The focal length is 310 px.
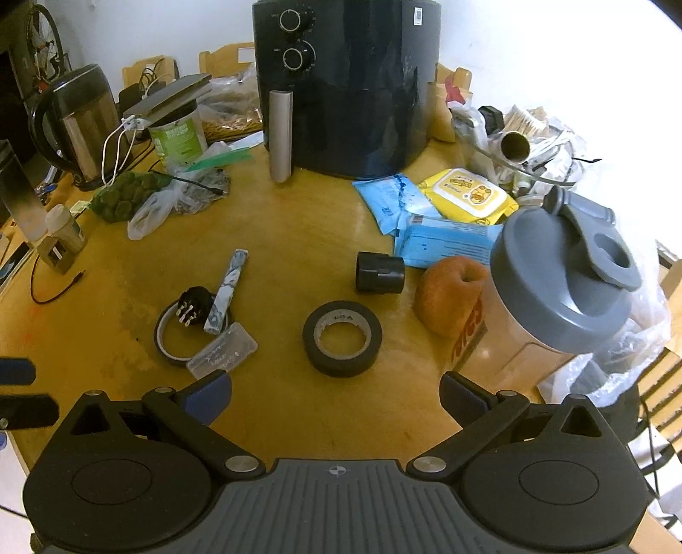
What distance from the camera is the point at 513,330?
0.154m

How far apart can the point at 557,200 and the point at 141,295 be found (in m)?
0.414

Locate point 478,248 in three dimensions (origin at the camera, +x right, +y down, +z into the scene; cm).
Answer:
(15.5, -5.3, 32.1)

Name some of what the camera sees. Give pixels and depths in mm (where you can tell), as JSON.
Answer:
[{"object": "chair", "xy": [661, 392]}, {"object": "black plug", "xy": [194, 306], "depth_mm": 304}, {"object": "marbled stick", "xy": [226, 294], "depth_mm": 316}, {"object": "thin tape ring", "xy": [175, 341]}, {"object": "grey-lidded shaker bottle", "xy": [550, 298], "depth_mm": 121}, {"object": "clear plastic case", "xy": [224, 352]}]

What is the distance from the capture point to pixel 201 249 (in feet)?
1.256

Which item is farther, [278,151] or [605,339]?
[278,151]

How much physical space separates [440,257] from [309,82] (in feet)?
0.901

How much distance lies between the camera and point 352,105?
36.2 cm

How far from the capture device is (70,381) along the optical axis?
269 mm

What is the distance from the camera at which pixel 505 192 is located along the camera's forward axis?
0.361 m

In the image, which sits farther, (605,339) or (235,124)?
(235,124)

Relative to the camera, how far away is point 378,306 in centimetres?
32.8

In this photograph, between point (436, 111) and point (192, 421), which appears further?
point (436, 111)

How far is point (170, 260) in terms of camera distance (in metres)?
0.373

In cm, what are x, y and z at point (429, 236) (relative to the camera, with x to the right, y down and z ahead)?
(10.3, -6.7, 33.9)

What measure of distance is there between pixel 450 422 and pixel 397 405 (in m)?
0.051

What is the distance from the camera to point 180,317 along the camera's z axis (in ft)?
0.991

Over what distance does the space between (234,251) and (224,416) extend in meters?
0.190
